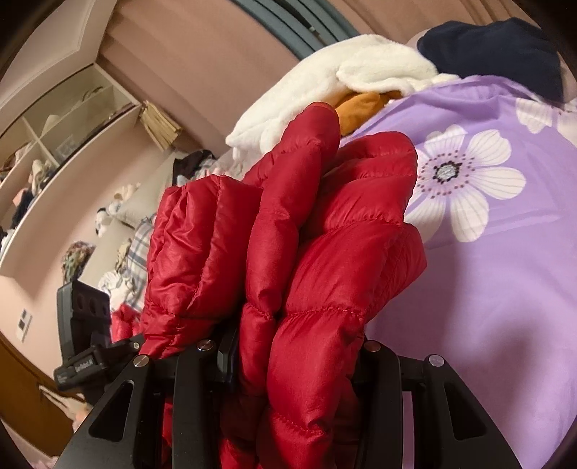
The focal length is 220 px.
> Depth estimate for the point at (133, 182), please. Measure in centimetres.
130.7 centimetres
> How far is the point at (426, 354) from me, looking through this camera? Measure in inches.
5.7 inches
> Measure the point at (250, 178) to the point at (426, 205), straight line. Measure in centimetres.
22.1 centimetres
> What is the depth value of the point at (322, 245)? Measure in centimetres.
7.8 centimetres
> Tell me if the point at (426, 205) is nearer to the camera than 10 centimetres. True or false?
False
